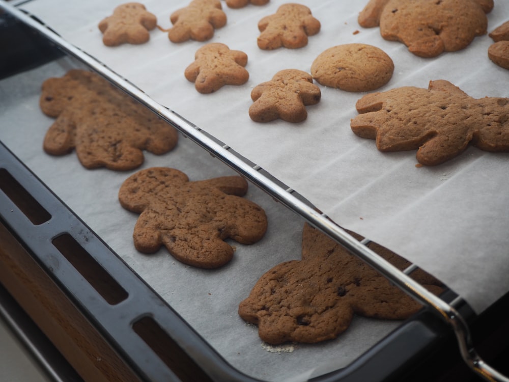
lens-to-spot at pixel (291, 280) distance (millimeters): 468
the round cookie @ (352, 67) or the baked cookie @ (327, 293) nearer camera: baked cookie
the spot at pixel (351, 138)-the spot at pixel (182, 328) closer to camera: spot at pixel (182, 328)
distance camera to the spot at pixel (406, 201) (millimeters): 464
